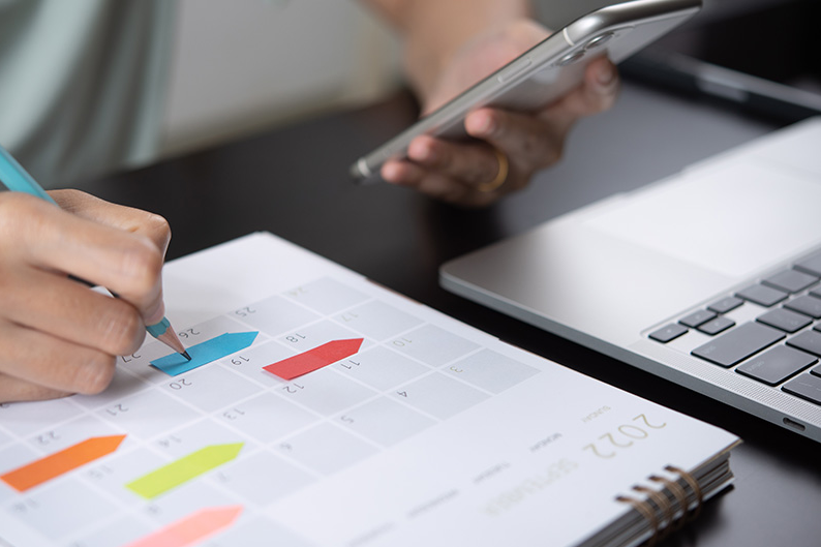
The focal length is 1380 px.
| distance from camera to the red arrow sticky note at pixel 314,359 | 19.2 inches |
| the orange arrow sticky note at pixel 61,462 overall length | 1.6 inches |
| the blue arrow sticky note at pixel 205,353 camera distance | 19.3 inches |
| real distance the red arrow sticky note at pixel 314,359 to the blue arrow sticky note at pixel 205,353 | 1.5 inches |
